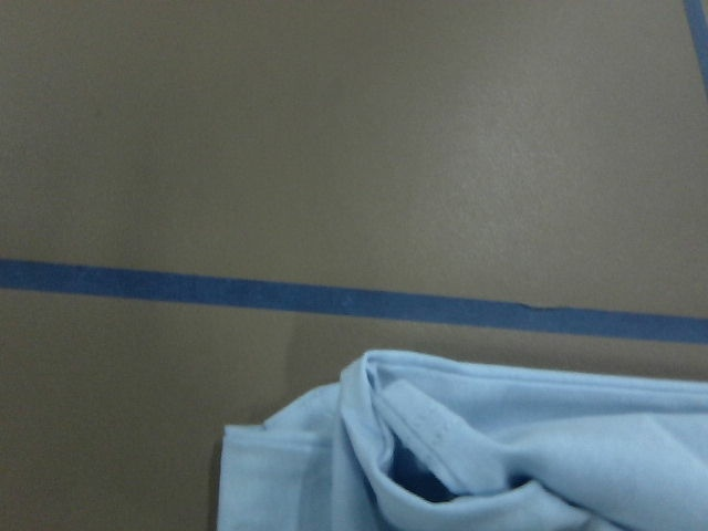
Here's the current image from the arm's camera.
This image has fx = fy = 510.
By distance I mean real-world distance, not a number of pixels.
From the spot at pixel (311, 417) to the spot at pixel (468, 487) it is 2.2 inches.
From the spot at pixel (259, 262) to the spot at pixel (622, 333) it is 5.6 inches.
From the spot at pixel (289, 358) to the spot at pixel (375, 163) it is 3.5 inches.
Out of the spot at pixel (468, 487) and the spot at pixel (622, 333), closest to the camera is the spot at pixel (468, 487).
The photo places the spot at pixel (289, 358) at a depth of 7.3 inches.
